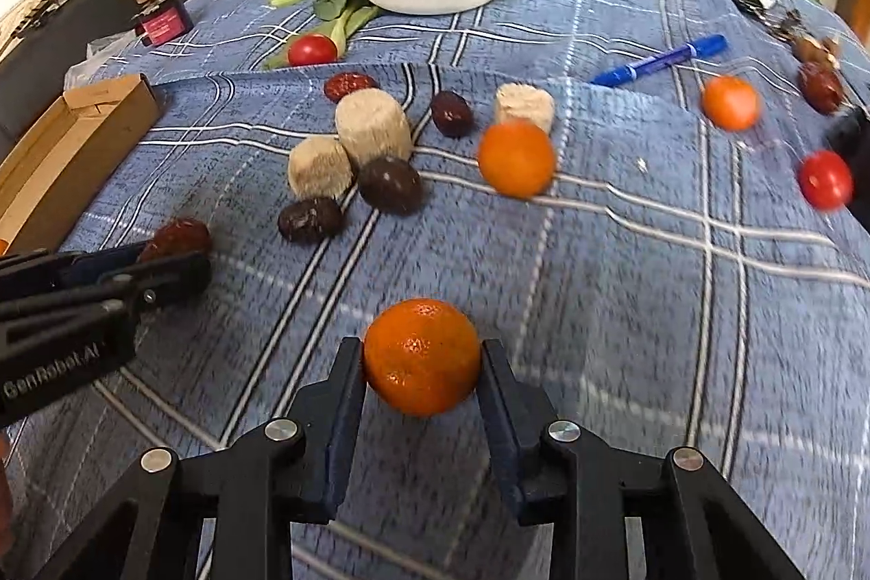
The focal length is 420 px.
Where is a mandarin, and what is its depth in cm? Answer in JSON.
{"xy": [421, 349], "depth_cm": 10.4}
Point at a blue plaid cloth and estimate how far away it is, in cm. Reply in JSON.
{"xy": [672, 291], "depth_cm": 13.2}
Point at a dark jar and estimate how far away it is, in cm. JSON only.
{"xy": [162, 22], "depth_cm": 38.2}
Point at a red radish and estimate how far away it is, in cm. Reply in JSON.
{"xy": [310, 50], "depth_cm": 24.5}
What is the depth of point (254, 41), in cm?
31.8
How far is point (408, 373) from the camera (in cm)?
10.3
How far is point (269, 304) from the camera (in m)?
0.161
